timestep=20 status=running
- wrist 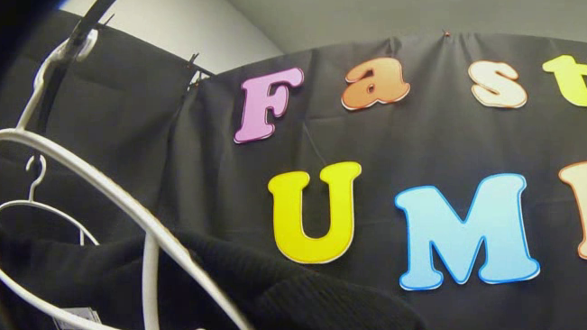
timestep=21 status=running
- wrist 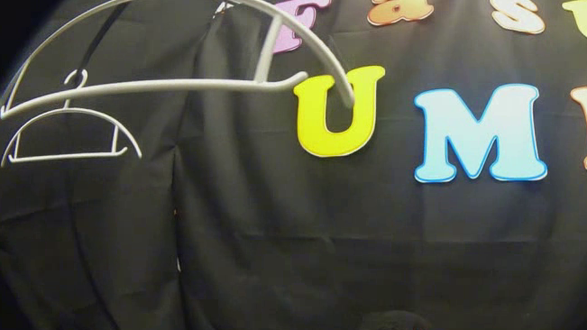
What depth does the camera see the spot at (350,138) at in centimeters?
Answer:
82.2 cm
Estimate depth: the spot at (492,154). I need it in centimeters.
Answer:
60.4 cm
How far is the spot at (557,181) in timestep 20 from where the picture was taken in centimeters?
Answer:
49.7 cm
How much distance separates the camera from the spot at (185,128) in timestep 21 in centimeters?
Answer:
116.0 cm
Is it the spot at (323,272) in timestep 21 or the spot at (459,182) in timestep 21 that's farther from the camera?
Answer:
the spot at (323,272) in timestep 21
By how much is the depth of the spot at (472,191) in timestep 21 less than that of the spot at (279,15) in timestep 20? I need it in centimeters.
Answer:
185.6 cm
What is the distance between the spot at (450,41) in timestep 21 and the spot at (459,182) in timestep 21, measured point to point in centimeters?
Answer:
51.0 cm
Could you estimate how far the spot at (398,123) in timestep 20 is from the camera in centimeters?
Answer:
81.4 cm
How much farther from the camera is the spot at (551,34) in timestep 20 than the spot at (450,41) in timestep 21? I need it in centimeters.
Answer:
99.6 cm
